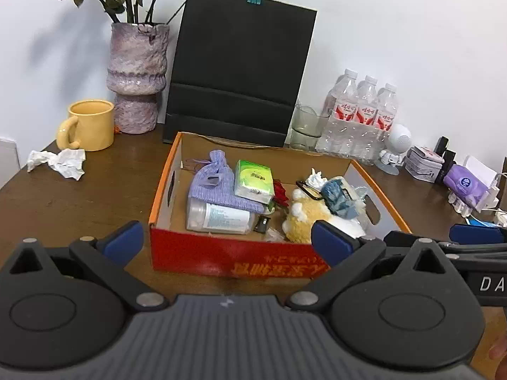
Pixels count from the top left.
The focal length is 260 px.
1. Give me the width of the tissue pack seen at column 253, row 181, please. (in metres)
Approximately 0.052 metres.
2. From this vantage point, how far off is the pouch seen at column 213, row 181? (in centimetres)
35.0 centimetres or so.
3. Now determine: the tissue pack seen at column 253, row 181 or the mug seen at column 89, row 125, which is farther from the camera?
The farther one is the mug.
